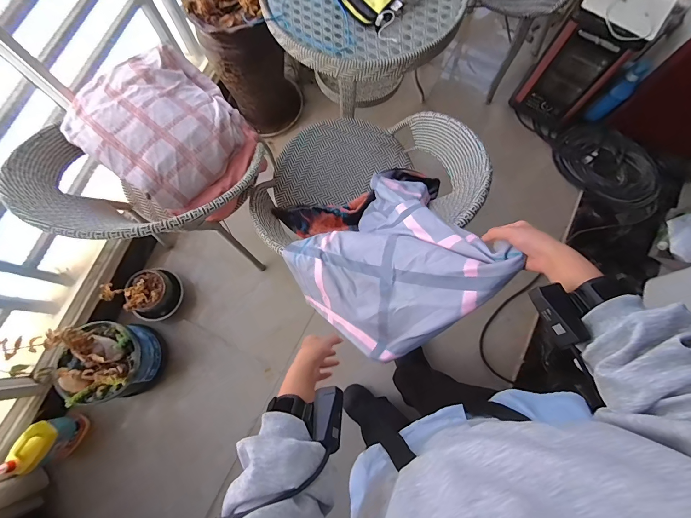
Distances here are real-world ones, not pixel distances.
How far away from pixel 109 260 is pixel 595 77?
182.5 centimetres

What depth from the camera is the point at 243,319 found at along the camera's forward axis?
1.261 metres

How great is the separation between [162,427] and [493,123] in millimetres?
1963

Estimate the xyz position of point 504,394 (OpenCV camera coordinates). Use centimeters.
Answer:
(24.9, 21.1, 51.7)

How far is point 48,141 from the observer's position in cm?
85.0

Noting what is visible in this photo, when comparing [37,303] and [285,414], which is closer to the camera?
[285,414]

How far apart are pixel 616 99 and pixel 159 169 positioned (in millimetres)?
1588

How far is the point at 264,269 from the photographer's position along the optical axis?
1.289m

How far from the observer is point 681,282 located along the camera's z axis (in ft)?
3.439

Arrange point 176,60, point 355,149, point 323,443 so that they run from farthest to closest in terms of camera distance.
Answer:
point 355,149 → point 176,60 → point 323,443

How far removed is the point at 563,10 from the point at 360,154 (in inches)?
50.99

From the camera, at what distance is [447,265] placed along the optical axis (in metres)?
0.520

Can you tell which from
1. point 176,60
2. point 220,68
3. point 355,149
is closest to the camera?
point 176,60

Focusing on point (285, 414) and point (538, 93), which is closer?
point (285, 414)

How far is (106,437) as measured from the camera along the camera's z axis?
50.52 inches

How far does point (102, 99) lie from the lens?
0.806 metres

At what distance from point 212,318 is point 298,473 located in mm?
1040

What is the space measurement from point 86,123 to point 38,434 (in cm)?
92.9

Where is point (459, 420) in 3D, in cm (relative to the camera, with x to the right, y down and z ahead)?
(16.3, 23.2, 47.6)

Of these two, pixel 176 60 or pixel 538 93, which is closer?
pixel 176 60

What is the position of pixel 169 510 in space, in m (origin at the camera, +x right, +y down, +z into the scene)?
(-0.618, 0.887, 1.168)

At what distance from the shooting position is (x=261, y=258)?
127.8 cm

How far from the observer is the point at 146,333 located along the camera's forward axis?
3.784ft
